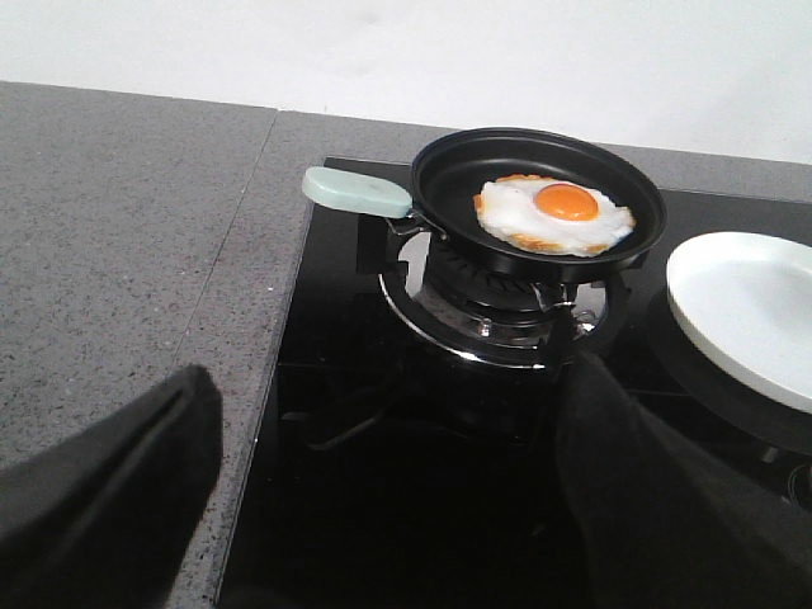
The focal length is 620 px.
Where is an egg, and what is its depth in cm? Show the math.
Position in the image: (539, 215)
Edges: (475, 203), (632, 230)
Apparent span = √((632 - 475)² + (230 - 203)²) = 159 px
Actual span ≈ 10.3 cm
Depth = focal length · actual span / apparent span = 620 · 10.3 / 159 = 40.2 cm
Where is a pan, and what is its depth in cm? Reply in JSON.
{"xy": [452, 168], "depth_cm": 44.6}
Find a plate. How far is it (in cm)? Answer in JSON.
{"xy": [740, 286], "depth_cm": 48.0}
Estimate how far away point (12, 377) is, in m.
0.356
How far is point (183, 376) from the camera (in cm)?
9.9
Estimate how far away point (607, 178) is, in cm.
44.3
